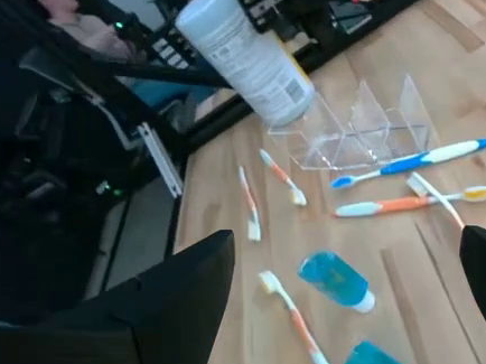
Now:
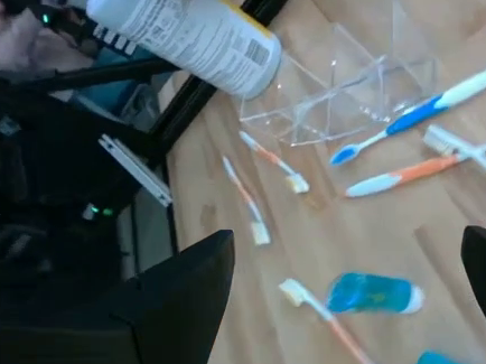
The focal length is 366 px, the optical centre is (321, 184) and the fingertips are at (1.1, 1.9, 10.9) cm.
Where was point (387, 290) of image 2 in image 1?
[348, 276]
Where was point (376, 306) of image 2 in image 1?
[336, 285]
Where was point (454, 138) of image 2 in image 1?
[430, 185]
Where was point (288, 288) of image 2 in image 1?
[265, 277]
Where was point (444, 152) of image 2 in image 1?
[420, 194]
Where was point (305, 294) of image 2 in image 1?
[278, 285]
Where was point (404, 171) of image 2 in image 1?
[385, 203]
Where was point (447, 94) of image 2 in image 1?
[432, 153]
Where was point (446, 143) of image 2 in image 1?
[423, 187]
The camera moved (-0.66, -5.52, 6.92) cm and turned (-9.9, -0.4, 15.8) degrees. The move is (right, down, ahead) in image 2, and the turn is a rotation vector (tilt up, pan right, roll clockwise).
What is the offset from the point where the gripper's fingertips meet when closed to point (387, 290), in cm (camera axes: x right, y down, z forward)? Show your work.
Same point in image 1: (348, 276)
Lens distortion: small
Corrected for the turn = (348, 276) rotated by (9.9, 0.4, -15.8) degrees = (365, 201)
Disparity in y = 201 - 290 = -89 px
Pixels from centre = 201 - 184 = 17 px
Depth = (focal length * move down - pixels from centre * move ahead) / disparity = (366 * (-5.52) - 17 * 6.92) / (-89) = (-2020.32 - 117.64) / (-89) = -2137.96 / (-89) = 24.0 cm
Right of the camera = (x - centre x) * depth / focal length = (387 - 321) * 24.0 / 366 = 4.3 cm
Down from the camera = (y - centre y) * depth / focal length = (290 - 184) * 24.0 / 366 = 7.0 cm
Offset = (right, down, depth) - fingertips = (4.3, 7.0, 24.0) - (1.1, 1.9, 10.9) = (3.2, 5.1, 13.1) cm
Between the fingers? no
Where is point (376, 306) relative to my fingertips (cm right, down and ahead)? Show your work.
Same point in image 1: (336, 285)
Lens distortion: small
Corrected for the turn = (336, 285) rotated by (9.9, 0.4, -15.8) degrees = (356, 212)
Disparity in y = 212 - 306 = -94 px
Pixels from centre = 212 - 184 = 28 px
Depth = (focal length * move down - pixels from centre * move ahead) / disparity = (366 * (-5.52) - 28 * 6.92) / (-94) = (-2020.32 - 193.76) / (-94) = -2214.08 / (-94) = 23.6 cm
Right of the camera = (x - centre x) * depth / focal length = (376 - 321) * 23.6 / 366 = 3.5 cm
Down from the camera = (y - centre y) * depth / focal length = (306 - 184) * 23.6 / 366 = 7.9 cm
Offset = (right, down, depth) - fingertips = (3.5, 7.9, 23.6) - (1.1, 1.9, 10.9) = (2.4, 6.0, 12.7) cm
Between the fingers? no
